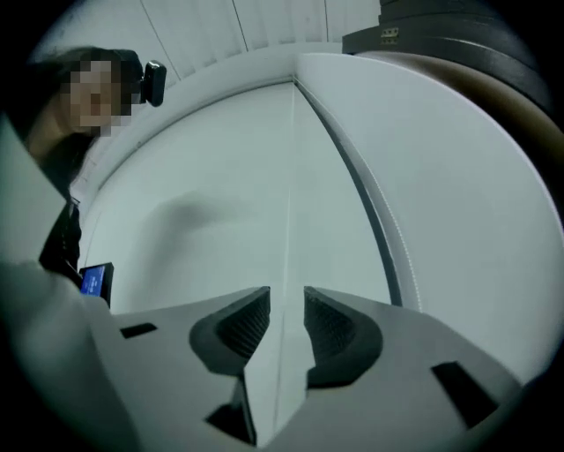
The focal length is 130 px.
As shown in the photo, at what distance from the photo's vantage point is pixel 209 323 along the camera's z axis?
1.85 inches

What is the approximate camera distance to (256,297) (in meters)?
0.089

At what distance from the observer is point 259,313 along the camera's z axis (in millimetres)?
91
